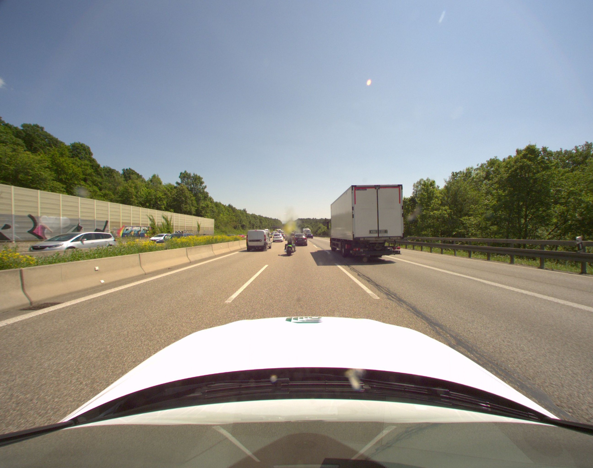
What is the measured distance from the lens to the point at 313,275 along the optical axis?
798 centimetres

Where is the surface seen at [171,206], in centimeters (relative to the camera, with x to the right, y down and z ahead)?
(-3268, -652, 5631)

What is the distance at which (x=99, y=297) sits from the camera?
5.52 meters

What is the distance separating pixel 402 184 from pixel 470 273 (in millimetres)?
4835

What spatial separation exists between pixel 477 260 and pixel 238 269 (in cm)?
1216

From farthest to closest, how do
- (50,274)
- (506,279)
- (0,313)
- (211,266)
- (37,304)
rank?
(211,266) > (506,279) > (50,274) > (37,304) > (0,313)

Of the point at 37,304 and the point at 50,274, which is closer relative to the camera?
the point at 37,304

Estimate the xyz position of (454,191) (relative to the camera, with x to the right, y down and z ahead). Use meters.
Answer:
(19.09, -5.01, 27.52)

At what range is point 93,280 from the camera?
647 centimetres

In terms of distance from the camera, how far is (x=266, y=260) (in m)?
13.0

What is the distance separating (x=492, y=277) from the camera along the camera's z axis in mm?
7270

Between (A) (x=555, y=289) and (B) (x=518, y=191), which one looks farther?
(B) (x=518, y=191)

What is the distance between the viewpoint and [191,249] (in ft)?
41.2

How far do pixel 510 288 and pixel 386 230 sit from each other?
5383 millimetres

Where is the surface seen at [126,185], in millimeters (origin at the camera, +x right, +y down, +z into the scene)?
(-36849, -9861, 46969)

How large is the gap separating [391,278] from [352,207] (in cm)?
464

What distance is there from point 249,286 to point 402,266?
705 centimetres

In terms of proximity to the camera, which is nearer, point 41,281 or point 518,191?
point 41,281

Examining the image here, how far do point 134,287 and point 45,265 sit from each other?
2.06 m

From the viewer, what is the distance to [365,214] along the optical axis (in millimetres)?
10816

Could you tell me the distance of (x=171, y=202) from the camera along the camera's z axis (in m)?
55.7

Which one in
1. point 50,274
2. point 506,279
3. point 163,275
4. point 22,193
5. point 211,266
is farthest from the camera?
point 22,193

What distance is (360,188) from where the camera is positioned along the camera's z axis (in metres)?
10.8
